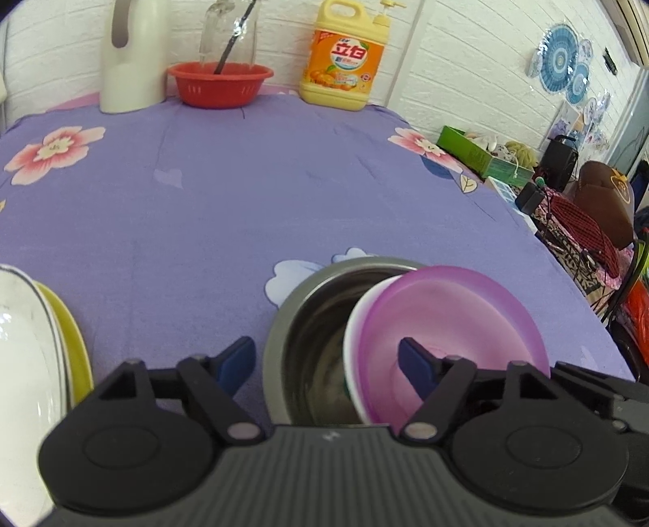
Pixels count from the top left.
Check whether the distance from the camera to the steel bowl at (309,320) is below 80 mm. True or false? false
Check whether the distance from the camera to the white bowl at (356,328) is below 61 mm. True or false? false
Check whether the distance from the camera to the purple bowl at (454,323) is below 70 mm. True or false? false
Check whether the distance from the camera to the spot at pixel (381,150) is below 270 mm. True or false? false
Check whether the distance from the camera to the spot at pixel (330,316) is below 70 mm. True or false? false
